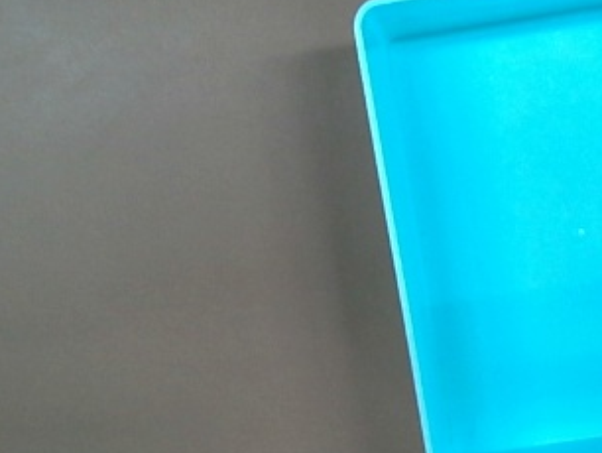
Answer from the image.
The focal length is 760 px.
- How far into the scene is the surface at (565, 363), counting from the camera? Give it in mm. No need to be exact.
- 503 millimetres.
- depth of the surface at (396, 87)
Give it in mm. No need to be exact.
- 499 millimetres.
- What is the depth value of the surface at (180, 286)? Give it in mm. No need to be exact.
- 542 millimetres.
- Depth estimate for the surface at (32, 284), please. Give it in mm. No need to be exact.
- 560 millimetres.
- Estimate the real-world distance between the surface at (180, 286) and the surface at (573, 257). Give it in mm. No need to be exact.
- 270 millimetres.
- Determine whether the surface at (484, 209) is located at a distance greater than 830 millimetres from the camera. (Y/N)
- N.
